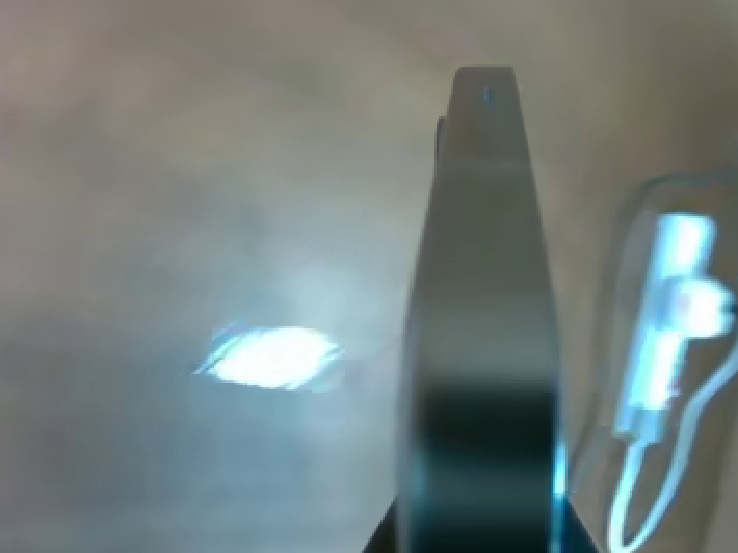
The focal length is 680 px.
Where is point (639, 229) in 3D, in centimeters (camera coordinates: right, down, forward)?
(21.9, -3.8, 51.9)

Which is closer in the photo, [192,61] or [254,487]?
[192,61]

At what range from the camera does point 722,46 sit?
58.5cm

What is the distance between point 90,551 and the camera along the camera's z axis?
248 mm

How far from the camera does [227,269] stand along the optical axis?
0.264m

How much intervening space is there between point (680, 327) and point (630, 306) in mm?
47

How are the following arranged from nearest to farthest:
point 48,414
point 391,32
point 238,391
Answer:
point 48,414 → point 238,391 → point 391,32

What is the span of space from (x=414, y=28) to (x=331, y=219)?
9.7 cm

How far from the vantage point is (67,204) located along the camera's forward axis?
22.2 cm

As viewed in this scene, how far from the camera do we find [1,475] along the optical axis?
22.3 centimetres

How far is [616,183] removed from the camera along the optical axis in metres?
0.478

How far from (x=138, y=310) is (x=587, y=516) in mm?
442

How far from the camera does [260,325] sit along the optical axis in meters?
0.279

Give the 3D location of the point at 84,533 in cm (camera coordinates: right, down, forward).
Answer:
(-9.4, 8.6, 24.5)

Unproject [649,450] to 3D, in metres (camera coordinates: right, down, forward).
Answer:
(0.273, 0.170, 0.623)

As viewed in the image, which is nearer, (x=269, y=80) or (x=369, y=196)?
(x=269, y=80)

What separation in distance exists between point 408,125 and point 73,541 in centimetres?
21.0

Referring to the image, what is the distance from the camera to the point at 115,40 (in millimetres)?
222

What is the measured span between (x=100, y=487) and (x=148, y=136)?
119 millimetres

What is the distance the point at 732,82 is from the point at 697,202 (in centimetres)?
13.2

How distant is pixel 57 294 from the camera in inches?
8.83

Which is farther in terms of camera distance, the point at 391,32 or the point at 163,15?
the point at 391,32

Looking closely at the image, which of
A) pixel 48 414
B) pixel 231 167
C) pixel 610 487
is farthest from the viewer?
pixel 610 487
